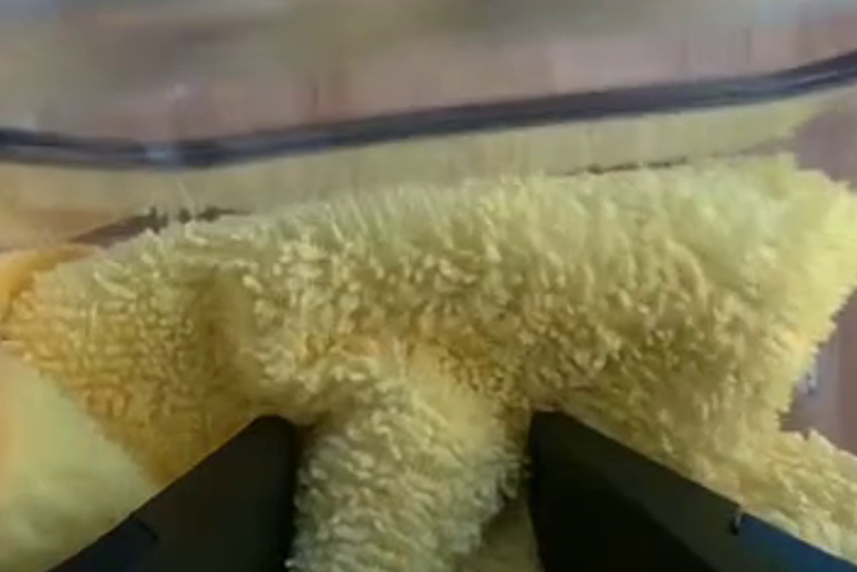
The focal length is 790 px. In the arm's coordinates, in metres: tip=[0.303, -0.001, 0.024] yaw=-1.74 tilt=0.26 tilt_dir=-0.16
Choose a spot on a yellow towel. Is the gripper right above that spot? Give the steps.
Yellow towel: at (529, 337)
Going straight down, the gripper lands at: (420, 446)
Error right in the picture ≈ 0.015 m
Error up in the picture ≈ 0.016 m
Picture right, in the arm's axes = (cos(yaw), sin(yaw)) = (cos(-1.74), sin(-1.74)) = (-0.168, -0.986)
Picture up, in the arm's axes = (-sin(yaw), cos(yaw)) = (0.986, -0.168)
Move = error right × picture right + error up × picture up = 0.015 × (-0.168, -0.986) + 0.016 × (0.986, -0.168) = (0.013, -0.017) m
Goal = tip + move = (0.303, -0.001) + (0.013, -0.017) = (0.316, -0.018) m
Distance to move = √(0.013² + (-0.017)²) = 0.021 m
Lined up (within 0.02 m)? 0.021 ≥ 0.02, so no
